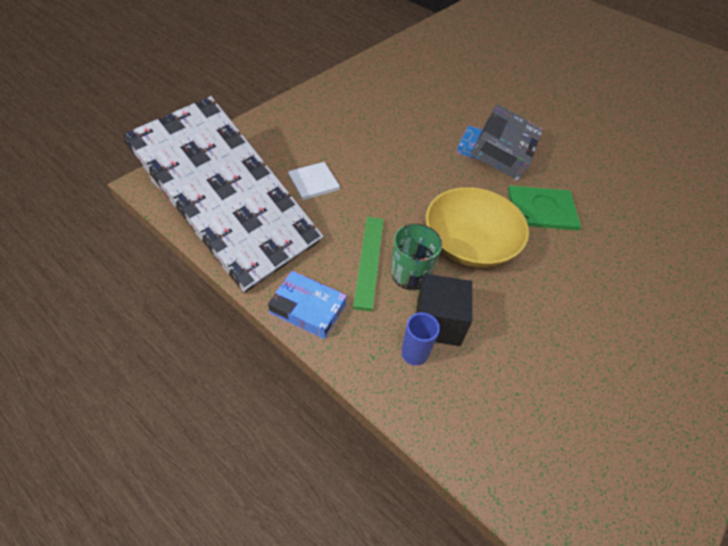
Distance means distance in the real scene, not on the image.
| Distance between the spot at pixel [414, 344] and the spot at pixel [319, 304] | 121 mm |
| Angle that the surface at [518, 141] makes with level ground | 14° |
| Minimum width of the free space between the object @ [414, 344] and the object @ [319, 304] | 81 mm |
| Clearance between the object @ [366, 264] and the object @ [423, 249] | 17 mm |
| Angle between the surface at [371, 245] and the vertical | 90° |
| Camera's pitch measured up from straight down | 37° |
